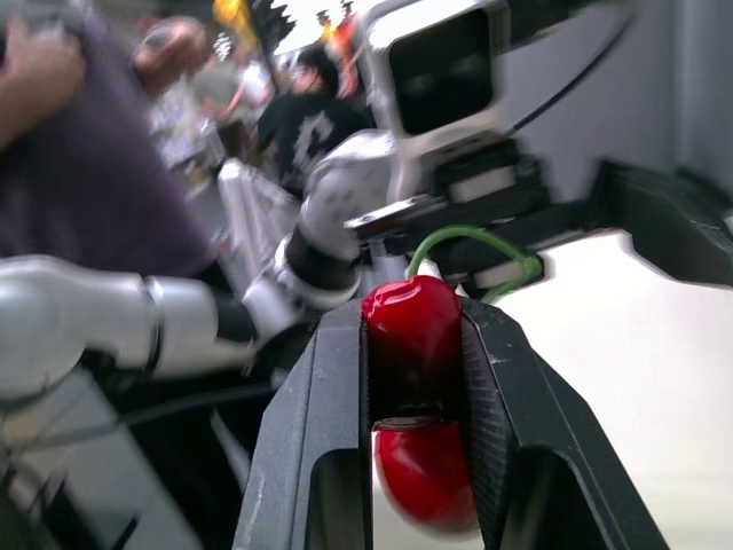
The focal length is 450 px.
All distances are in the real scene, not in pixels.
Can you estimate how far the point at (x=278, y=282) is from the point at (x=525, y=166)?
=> 22.0 centimetres
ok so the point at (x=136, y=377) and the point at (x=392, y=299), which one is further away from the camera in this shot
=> The point at (x=136, y=377)
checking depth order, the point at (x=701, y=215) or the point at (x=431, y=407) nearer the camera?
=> The point at (x=431, y=407)
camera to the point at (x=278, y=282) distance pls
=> 33.7 centimetres
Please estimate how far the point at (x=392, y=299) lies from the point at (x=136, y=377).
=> 25.7 centimetres
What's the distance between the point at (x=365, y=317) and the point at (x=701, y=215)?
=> 8.6 centimetres
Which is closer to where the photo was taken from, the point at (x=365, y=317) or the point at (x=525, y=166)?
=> The point at (x=365, y=317)
